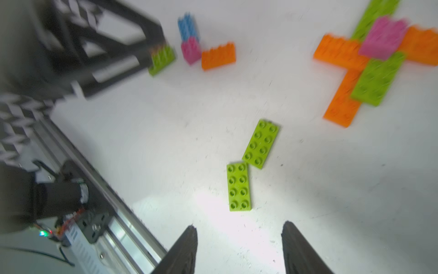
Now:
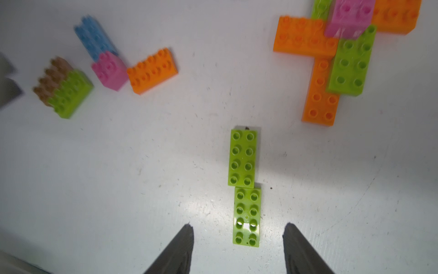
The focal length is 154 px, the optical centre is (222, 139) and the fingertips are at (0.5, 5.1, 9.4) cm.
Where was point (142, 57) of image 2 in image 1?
[215, 46]
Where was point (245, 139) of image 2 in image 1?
[267, 129]
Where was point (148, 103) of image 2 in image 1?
[208, 78]
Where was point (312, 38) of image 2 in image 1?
[347, 54]
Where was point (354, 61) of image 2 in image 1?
[379, 76]
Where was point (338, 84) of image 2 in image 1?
[360, 92]
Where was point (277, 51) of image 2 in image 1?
[316, 59]
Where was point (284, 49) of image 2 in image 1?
[321, 58]
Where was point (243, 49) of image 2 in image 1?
[290, 54]
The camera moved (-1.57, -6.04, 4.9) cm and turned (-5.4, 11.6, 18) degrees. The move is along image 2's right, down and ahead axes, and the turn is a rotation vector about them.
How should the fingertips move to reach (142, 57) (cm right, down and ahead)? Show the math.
In image 1: (215, 46)
Lens distortion: small, but non-square pixels can throw off triangulation
Depth by eye ~ 20.3 cm
Right of the camera ~ -10.7 cm
Down from the camera ~ -10.1 cm
From the fingertips = (right, down, depth) - fingertips = (-10.7, -10.1, 20.3) - (0.5, 5.1, 9.4) = (-11.2, -15.2, 10.9) cm
Is that point where the fingertips would close? no
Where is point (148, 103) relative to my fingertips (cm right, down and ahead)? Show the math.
In image 1: (208, 78)
Lens distortion: small, but non-square pixels can throw off triangulation
Depth by eye ~ 20.1 cm
Right of the camera ~ -9.8 cm
Down from the camera ~ -4.4 cm
From the fingertips = (right, down, depth) - fingertips = (-9.8, -4.4, 20.1) - (0.5, 5.1, 9.4) = (-10.3, -9.5, 10.7) cm
Is that point where the fingertips would close? no
